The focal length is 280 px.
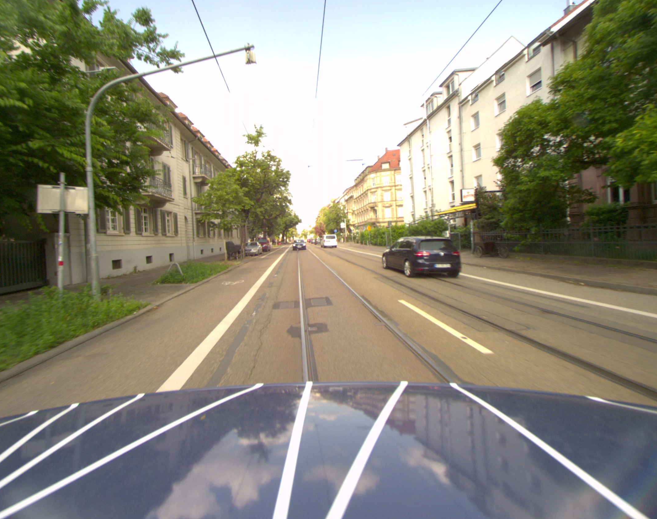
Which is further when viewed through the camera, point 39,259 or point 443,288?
point 39,259

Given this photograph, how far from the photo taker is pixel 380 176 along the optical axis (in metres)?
61.7

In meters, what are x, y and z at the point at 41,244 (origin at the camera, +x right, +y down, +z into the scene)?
(-10.56, -0.54, 9.52)

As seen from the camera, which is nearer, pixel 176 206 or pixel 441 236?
pixel 176 206

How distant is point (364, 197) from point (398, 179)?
10858mm

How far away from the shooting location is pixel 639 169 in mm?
7844

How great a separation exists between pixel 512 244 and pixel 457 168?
16856 mm

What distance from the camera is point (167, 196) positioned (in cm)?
1862

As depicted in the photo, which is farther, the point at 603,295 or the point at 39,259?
the point at 39,259

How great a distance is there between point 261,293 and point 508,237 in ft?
49.8

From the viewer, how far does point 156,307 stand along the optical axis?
24.9 ft

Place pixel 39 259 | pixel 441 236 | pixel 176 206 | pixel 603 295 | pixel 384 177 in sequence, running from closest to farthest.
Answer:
pixel 603 295 < pixel 39 259 < pixel 176 206 < pixel 441 236 < pixel 384 177

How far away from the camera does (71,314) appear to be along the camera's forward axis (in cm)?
548

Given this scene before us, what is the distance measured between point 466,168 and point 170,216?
88.3 ft

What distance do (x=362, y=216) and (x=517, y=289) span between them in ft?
214

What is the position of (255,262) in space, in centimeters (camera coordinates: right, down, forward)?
(-556, 23, 2059)

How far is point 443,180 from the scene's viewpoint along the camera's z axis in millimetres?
32475

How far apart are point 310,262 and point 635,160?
1469 centimetres

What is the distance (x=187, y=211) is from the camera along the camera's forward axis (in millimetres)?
22614

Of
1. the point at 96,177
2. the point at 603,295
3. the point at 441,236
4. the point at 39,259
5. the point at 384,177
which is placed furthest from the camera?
the point at 384,177

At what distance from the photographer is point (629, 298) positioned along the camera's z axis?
25.6 feet

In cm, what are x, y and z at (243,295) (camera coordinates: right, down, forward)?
(-275, 114, 881)

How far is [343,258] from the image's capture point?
21825 millimetres
